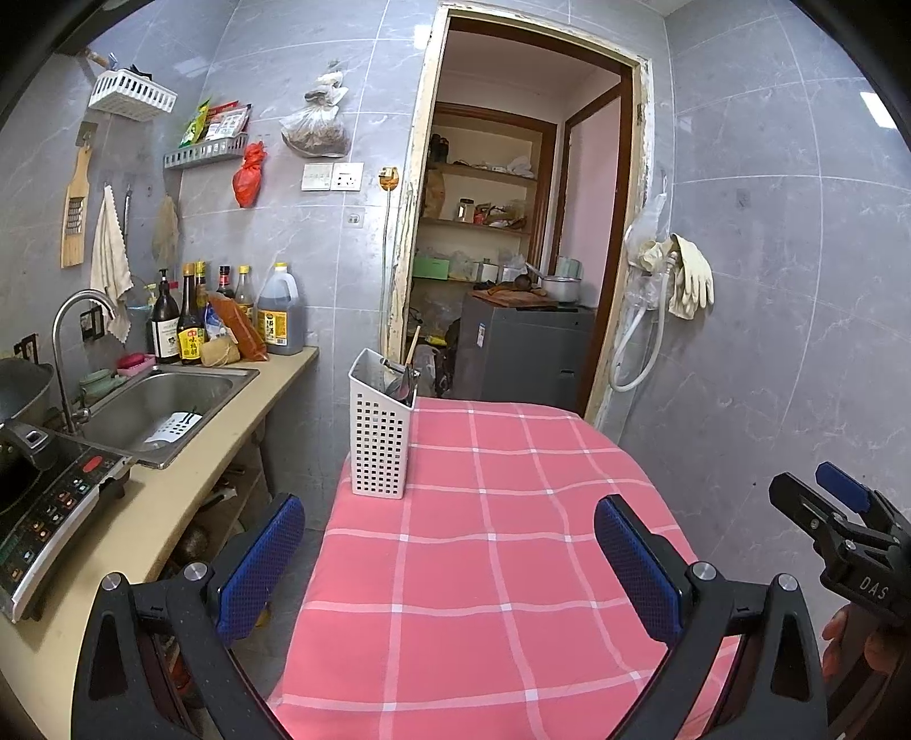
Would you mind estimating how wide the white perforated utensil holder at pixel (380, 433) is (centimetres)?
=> 7.2 cm
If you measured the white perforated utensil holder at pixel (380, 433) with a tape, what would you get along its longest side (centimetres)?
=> 18.8 cm
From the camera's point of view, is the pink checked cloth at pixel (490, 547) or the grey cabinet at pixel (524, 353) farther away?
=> the grey cabinet
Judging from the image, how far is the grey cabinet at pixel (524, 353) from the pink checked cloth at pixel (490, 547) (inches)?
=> 45.1 in
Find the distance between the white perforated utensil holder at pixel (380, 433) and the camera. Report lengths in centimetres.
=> 40.5 cm
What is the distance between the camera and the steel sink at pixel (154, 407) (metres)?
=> 0.666 m
